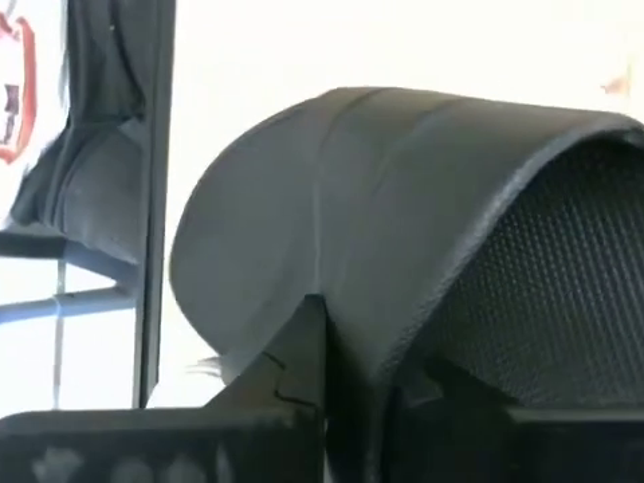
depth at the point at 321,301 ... 101 mm
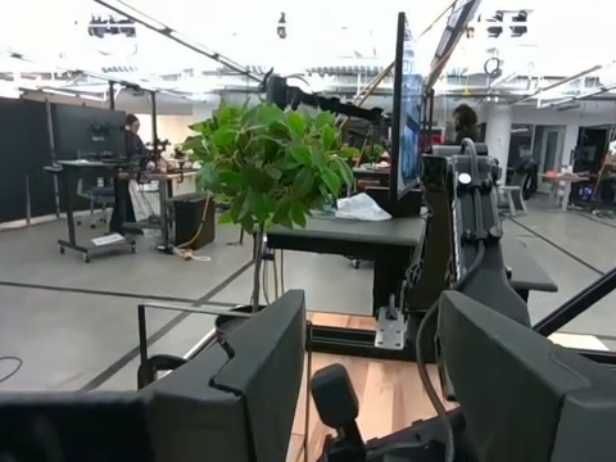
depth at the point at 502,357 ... 71 mm
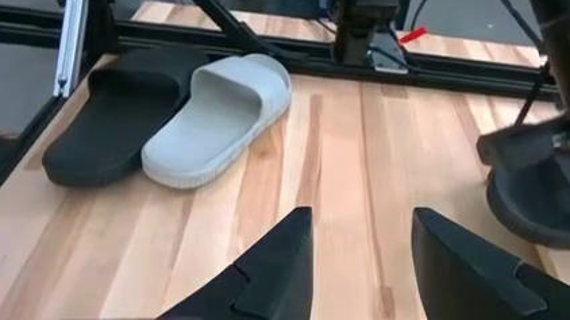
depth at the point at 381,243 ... 434 mm
